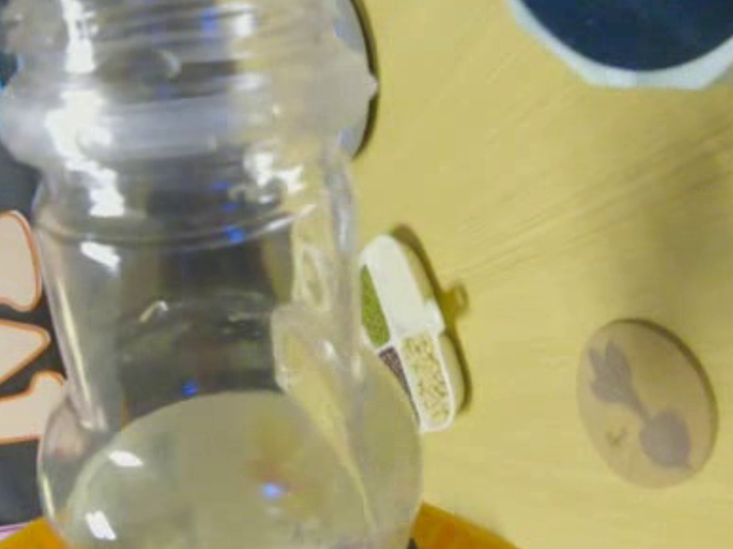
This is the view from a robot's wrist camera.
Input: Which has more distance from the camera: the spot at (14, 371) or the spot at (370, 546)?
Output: spot at (14, 371)
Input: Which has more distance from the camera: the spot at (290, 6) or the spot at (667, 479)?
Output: spot at (667, 479)
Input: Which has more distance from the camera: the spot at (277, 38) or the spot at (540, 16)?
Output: spot at (540, 16)
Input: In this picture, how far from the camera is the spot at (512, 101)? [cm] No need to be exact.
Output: 28
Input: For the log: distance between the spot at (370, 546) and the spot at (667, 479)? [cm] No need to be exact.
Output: 20
